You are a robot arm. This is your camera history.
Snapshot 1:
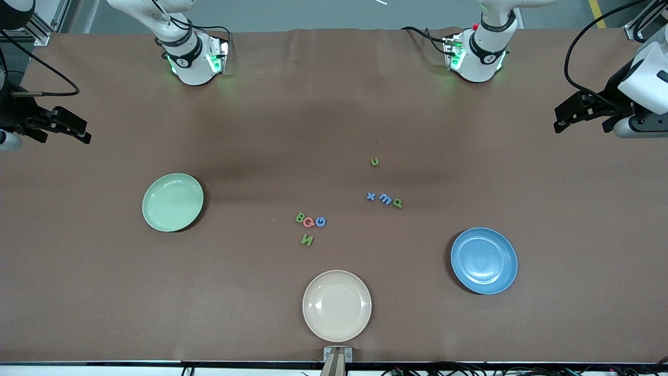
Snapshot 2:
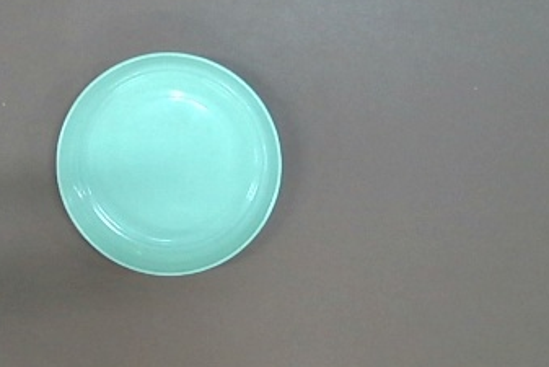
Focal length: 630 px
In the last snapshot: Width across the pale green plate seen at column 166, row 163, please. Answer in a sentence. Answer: Width-wise, the pale green plate seen at column 166, row 163 comes in at 198 millimetres.
